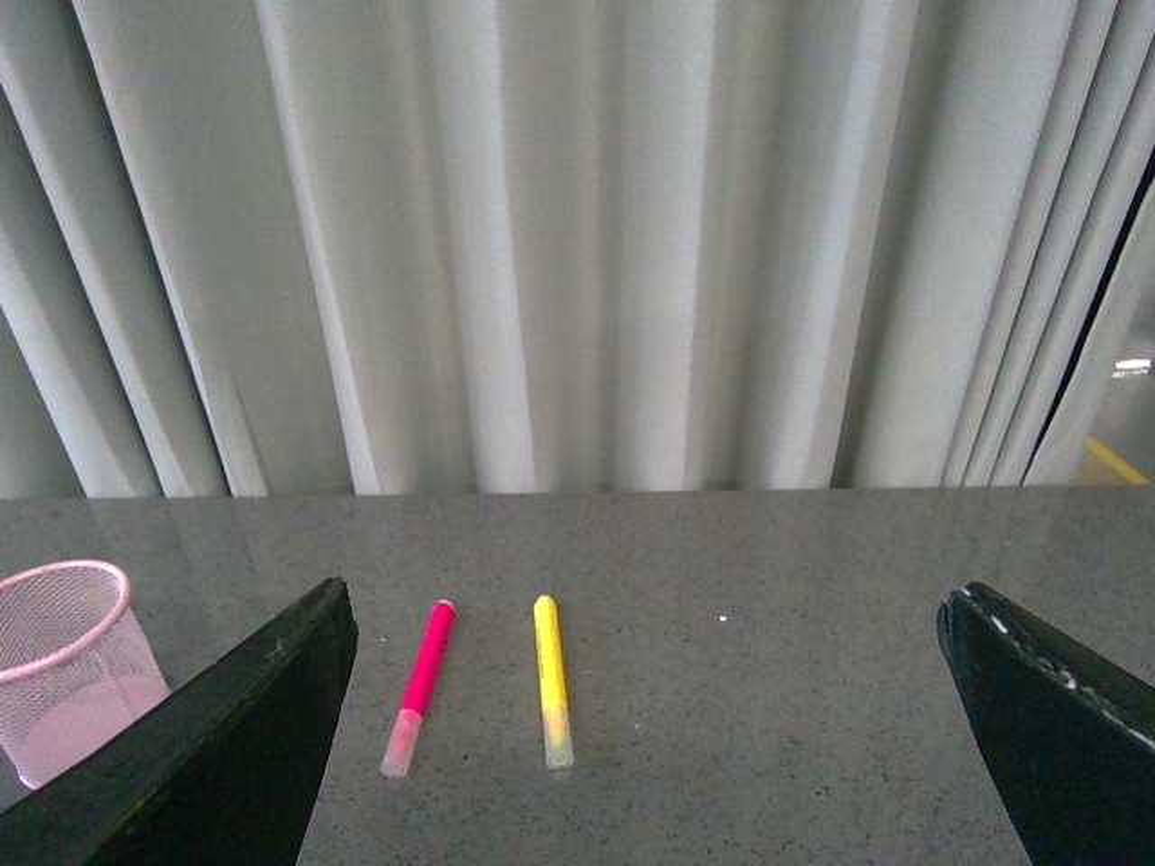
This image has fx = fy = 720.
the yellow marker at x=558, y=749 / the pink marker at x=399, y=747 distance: 92mm
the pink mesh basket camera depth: 350mm
